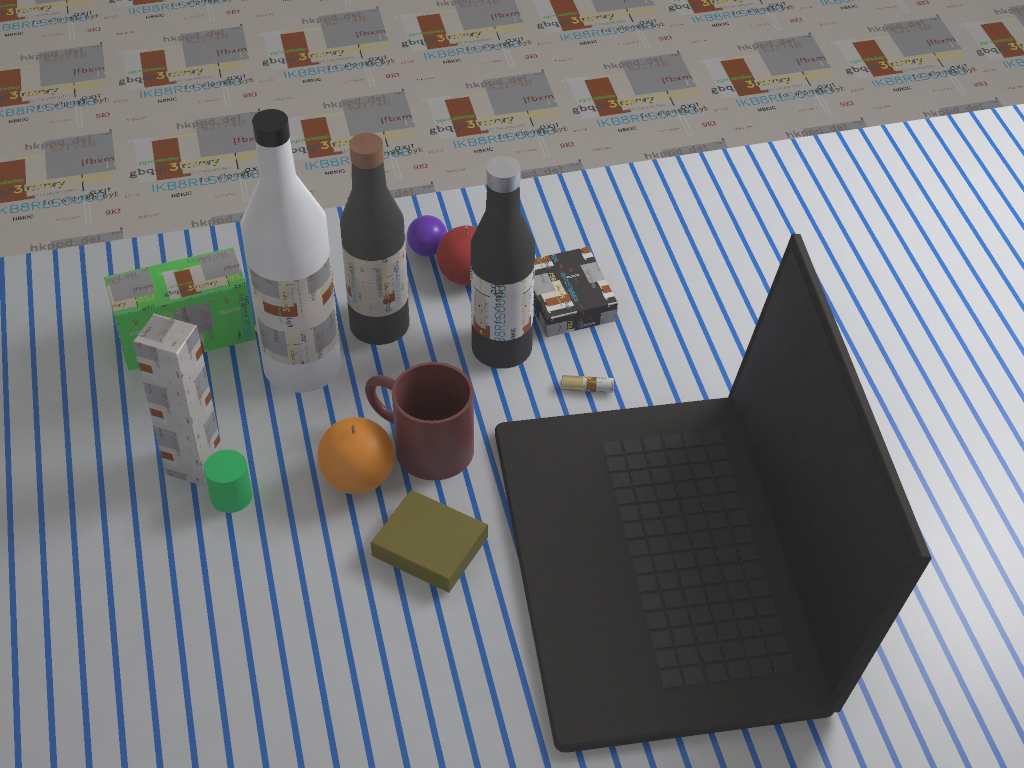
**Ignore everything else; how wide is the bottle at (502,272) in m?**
0.06 m

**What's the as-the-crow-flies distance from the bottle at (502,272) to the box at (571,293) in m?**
0.15 m

